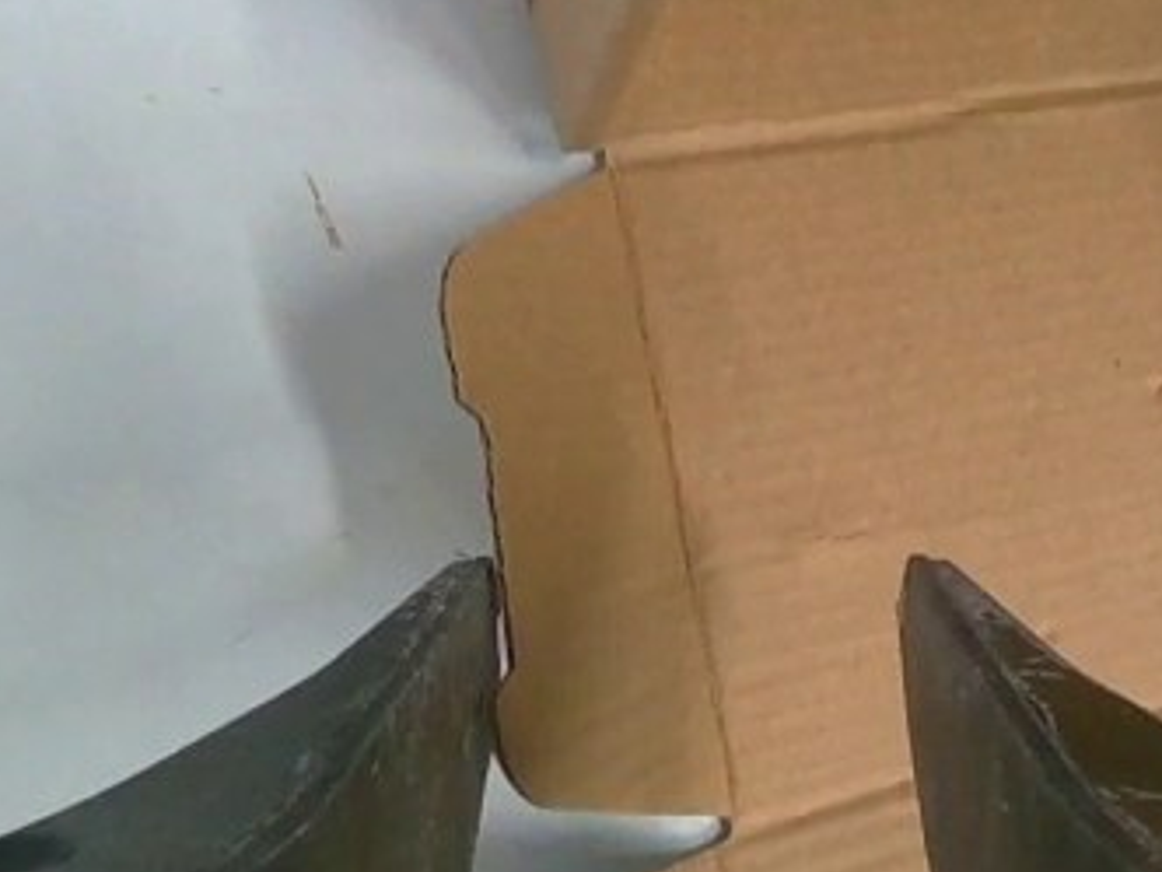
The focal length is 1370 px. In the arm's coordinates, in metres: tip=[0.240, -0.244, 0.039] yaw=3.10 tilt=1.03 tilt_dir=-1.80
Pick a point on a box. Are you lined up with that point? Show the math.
Box: pixel (1118, 299)
Spot straight below the gripper: (625, 565)
Gap right in the picture ≈ 0.074 m
Gap up in the picture ≈ 0.039 m
Picture right, in the arm's axes = (cos(yaw), sin(yaw)) = (cos(3.10), sin(3.10)) = (-0.999, 0.042)
Picture up, in the arm's axes = (-sin(yaw), cos(yaw)) = (-0.042, -0.999)
Move = gap right × picture right + gap up × picture up = 0.074 × (-0.999, 0.042) + 0.039 × (-0.042, -0.999) = (-0.076, -0.036) m
Goal = tip + move = (0.240, -0.244) + (-0.076, -0.036) = (0.164, -0.280) m
Distance to move = √((-0.076)² + (-0.036)²) = 0.084 m
Lined up (within 0.02 m)? 0.084 ≥ 0.02, so no
